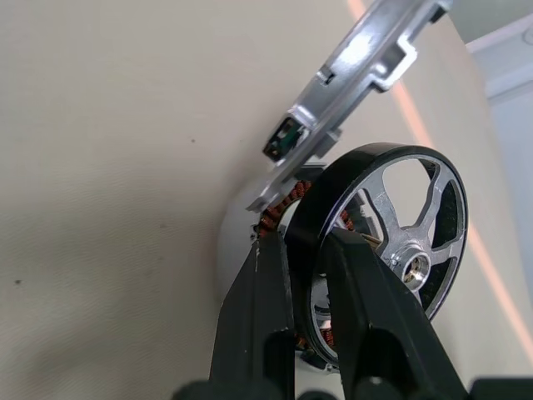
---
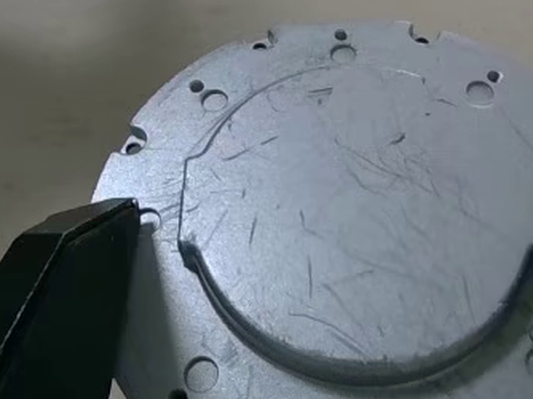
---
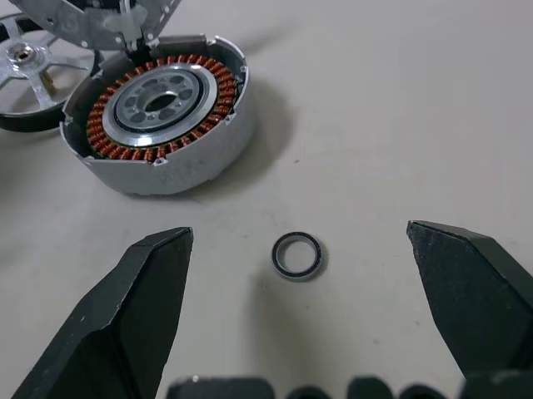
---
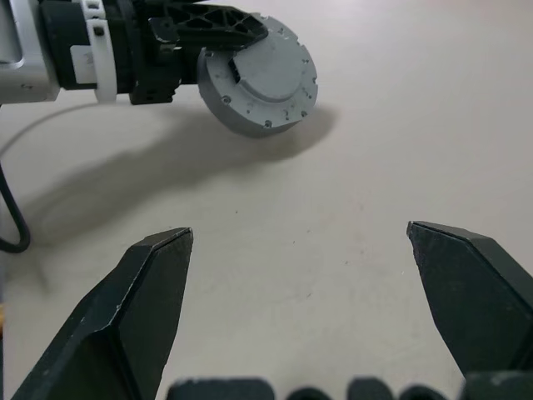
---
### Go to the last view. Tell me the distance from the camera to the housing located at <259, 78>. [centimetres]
20.3 cm

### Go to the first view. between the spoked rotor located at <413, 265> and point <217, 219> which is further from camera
point <217, 219>

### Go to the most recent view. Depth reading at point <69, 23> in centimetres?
15.8 cm

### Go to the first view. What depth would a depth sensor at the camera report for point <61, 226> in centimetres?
10.2 cm

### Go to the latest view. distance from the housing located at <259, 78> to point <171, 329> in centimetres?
16.4 cm

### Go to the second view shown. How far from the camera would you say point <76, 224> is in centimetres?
8.1 cm

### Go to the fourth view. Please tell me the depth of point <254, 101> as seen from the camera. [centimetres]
20.3 cm

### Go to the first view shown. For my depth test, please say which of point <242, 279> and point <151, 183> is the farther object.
point <151, 183>

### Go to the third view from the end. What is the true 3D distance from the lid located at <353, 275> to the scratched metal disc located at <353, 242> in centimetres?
0.5 cm

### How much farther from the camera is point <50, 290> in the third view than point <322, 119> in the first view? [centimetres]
5.5 cm

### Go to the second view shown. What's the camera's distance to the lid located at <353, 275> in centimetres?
9.0 cm

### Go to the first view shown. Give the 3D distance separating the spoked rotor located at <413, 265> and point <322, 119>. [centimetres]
5.9 cm

